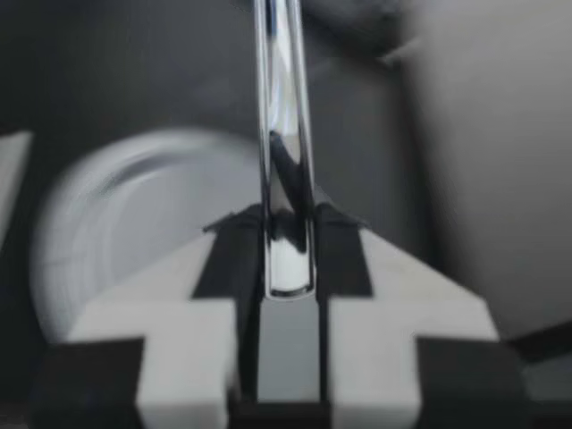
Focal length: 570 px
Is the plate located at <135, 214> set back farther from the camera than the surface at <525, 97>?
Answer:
Nope
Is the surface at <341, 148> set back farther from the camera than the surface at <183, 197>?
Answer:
Yep
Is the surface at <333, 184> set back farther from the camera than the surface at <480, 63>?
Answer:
Nope
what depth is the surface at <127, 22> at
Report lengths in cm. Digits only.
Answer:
52.2
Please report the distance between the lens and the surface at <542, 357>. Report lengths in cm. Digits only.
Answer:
51.9
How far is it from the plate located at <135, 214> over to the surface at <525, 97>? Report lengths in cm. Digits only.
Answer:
49.1
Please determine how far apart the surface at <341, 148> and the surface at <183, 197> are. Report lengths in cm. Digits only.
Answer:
22.3
